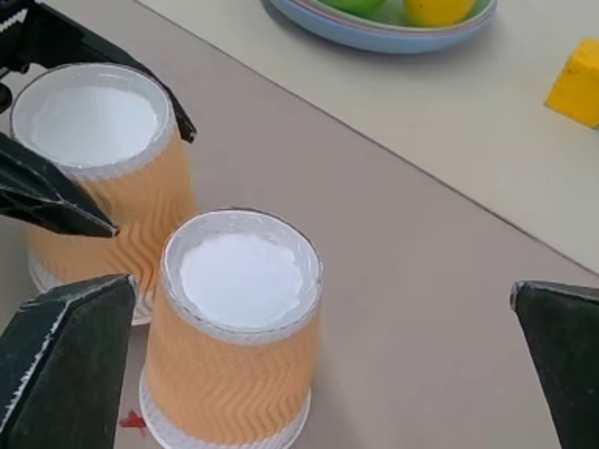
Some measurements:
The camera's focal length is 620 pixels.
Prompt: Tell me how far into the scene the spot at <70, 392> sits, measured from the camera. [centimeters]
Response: It's about 7.0 centimeters away.

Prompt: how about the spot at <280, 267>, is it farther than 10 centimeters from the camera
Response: Yes

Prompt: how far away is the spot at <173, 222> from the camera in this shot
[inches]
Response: It's roughly 9.1 inches from the lens.

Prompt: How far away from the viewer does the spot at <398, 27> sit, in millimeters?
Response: It's roughly 428 millimeters from the lens.

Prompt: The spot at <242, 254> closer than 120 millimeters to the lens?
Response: No

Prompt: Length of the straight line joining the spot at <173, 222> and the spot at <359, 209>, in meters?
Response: It comes to 0.142 meters.

